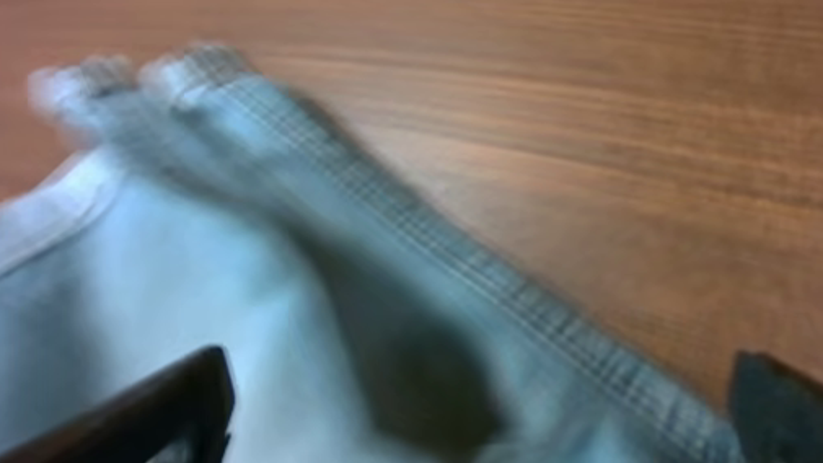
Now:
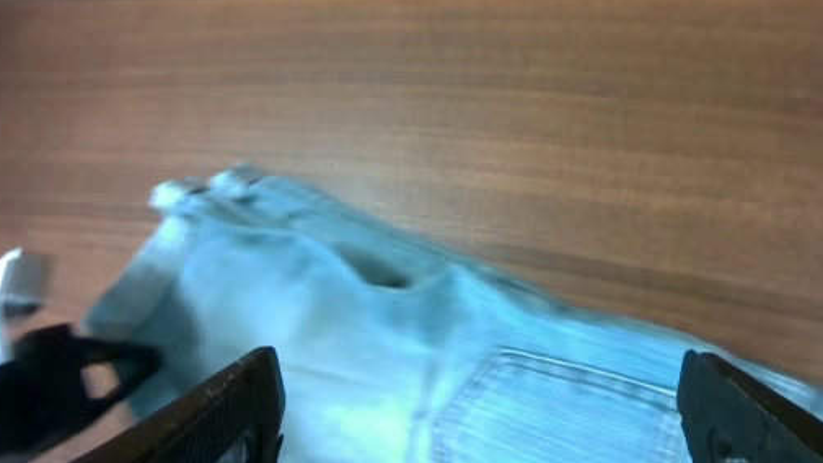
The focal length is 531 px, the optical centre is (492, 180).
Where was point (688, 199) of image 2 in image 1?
out of view
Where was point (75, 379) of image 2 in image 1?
out of view
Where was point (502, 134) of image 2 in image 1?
[500, 62]
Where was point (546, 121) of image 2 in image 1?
[590, 36]
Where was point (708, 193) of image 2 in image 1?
out of view
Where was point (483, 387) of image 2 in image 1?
out of view
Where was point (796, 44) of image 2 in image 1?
out of view
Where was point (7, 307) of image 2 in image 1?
out of view
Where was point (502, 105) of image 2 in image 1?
[505, 2]
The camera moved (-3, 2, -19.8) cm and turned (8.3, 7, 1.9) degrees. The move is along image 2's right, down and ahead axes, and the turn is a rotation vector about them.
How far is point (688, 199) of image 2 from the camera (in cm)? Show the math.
In image 1: out of view, so can't triangulate
Depth: about 34.6 cm
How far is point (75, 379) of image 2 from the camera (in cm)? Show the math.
In image 1: out of view, so can't triangulate
Depth: about 33.6 cm
